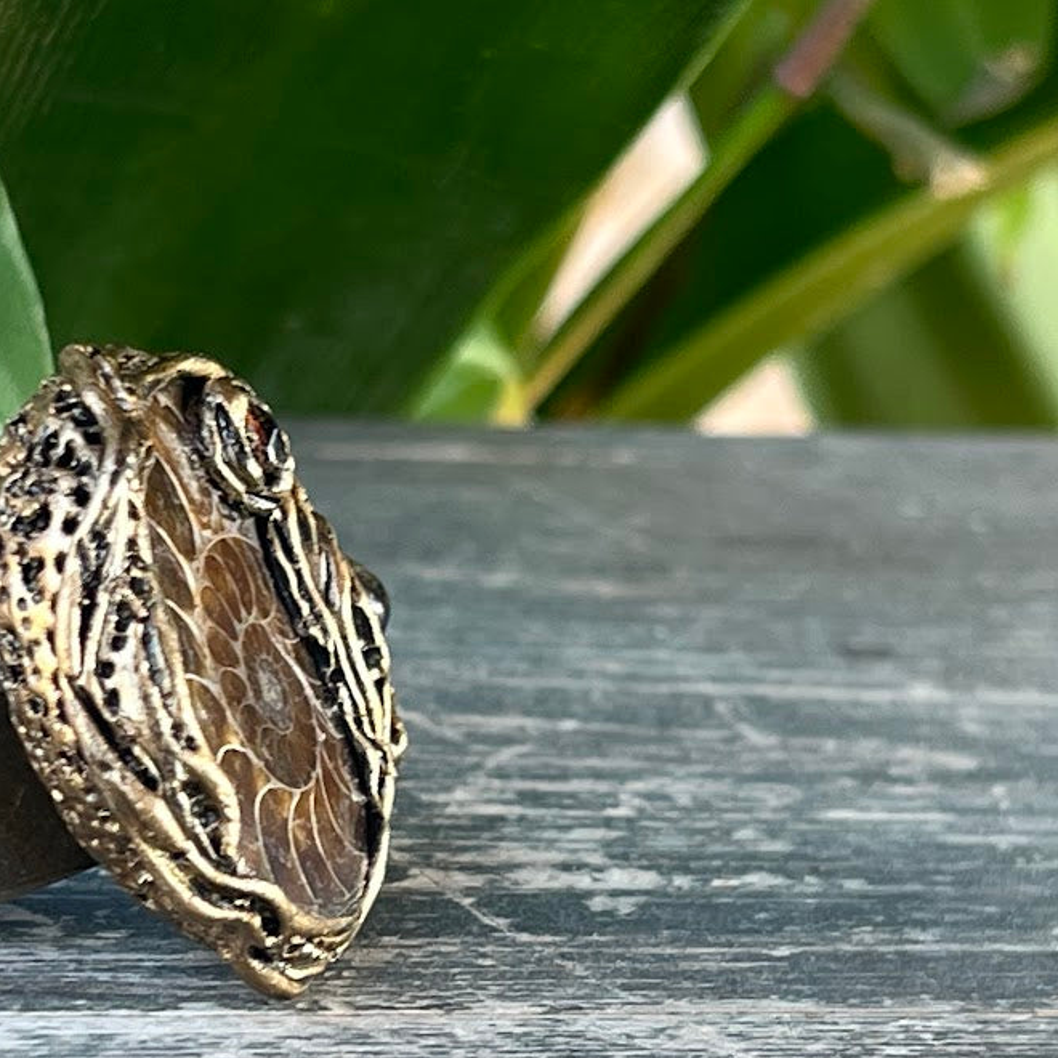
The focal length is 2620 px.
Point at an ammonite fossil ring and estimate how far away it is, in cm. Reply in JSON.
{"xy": [153, 683], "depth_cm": 15.6}
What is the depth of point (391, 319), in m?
0.230
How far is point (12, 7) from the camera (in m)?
0.191
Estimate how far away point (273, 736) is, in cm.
16.5
